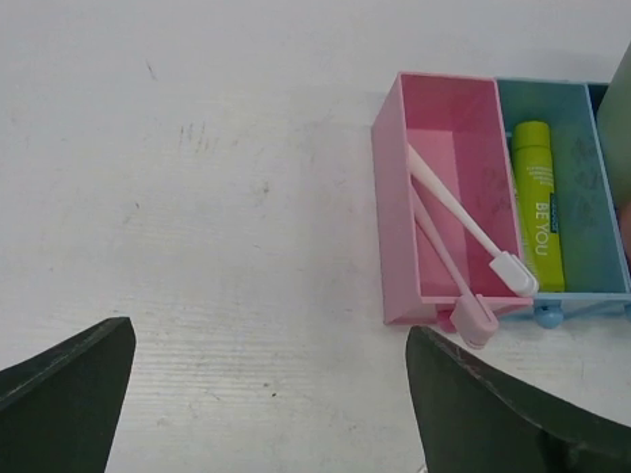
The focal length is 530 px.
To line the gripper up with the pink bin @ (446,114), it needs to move thirteen centimetres to the right.
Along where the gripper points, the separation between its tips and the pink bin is twenty-eight centimetres.
